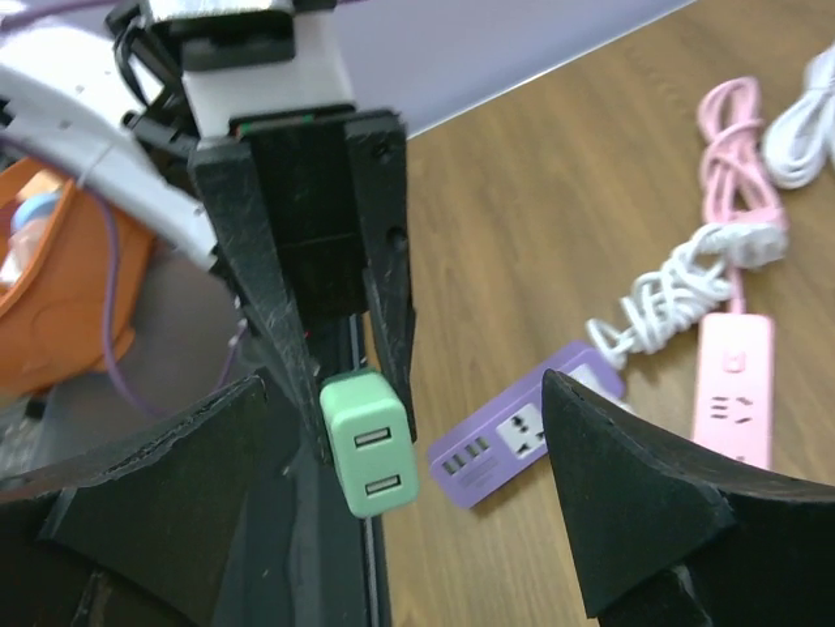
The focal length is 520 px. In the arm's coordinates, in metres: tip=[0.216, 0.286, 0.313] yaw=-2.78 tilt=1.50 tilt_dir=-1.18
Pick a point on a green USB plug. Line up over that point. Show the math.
Green USB plug: pixel (367, 421)
Going straight down, the gripper lands at: (571, 563)
Error right in the image ~ -0.024 m
Error up in the image ~ 0.003 m
Image right, in the arm's axes = (cos(yaw), sin(yaw)) = (cos(-2.78), sin(-2.78)) = (-0.935, -0.354)
Image up, in the arm's axes = (-sin(yaw), cos(yaw)) = (0.354, -0.935)
Move = error right * image right + error up * image up = -0.024 * (-0.935, -0.354) + 0.003 * (0.354, -0.935) = (0.024, 0.006) m
Goal = tip + move = (0.216, 0.286) + (0.024, 0.006) = (0.240, 0.292) m
Distance to move = sqrt(0.024**2 + 0.006**2) = 0.025 m
Lined up to begin with (within 0.02 m)? 0.025 >= 0.02, so no
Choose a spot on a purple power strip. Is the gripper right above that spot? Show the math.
Purple power strip: pixel (500, 440)
Going straight down, the gripper lands at: (571, 563)
Error right in the image ~ -0.032 m
Error up in the image ~ 0.082 m
Image right, in the arm's axes = (cos(yaw), sin(yaw)) = (cos(-2.78), sin(-2.78)) = (-0.935, -0.354)
Image up, in the arm's axes = (-sin(yaw), cos(yaw)) = (0.354, -0.935)
Move = error right * image right + error up * image up = -0.032 * (-0.935, -0.354) + 0.082 * (0.354, -0.935) = (0.059, -0.065) m
Goal = tip + move = (0.216, 0.286) + (0.059, -0.065) = (0.275, 0.221) m
Distance to move = sqrt(0.059**2 + (-0.065)**2) = 0.088 m
Lined up (within 0.02 m)? 0.088 >= 0.02, so no
